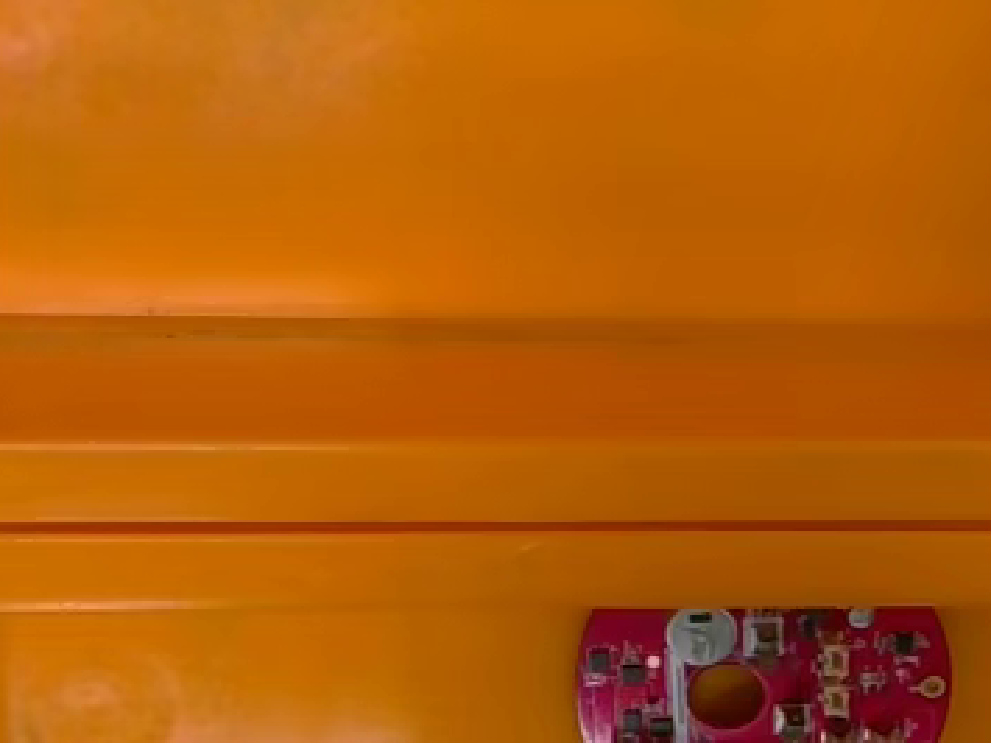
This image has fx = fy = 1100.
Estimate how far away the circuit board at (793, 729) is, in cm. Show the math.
Real size ≈ 8.9 cm
Endpoints: (582, 731), (942, 728)
Apparent size = √((942 - 582)² + (731 - 728)²) = 360 px
Depth = focal length · real size / apparent size = 1100 · 8.9 / 360 = 27.2 cm
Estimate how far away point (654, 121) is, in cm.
23.1
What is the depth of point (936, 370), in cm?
23.0
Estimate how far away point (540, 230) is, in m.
0.237
